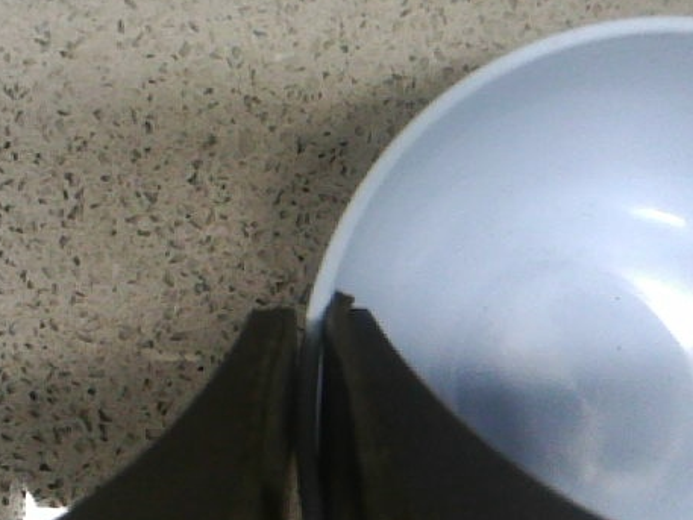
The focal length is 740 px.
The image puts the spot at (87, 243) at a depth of 16.7 cm.
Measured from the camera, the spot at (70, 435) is 16.3 cm away.
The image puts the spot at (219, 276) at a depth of 17.0 cm.
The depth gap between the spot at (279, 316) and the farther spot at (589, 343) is 5.8 cm.
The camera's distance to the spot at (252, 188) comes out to 17.3 cm.
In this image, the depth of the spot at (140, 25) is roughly 17.4 cm.
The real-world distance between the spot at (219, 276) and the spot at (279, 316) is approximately 5.7 cm.
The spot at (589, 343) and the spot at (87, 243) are 11.6 cm apart.
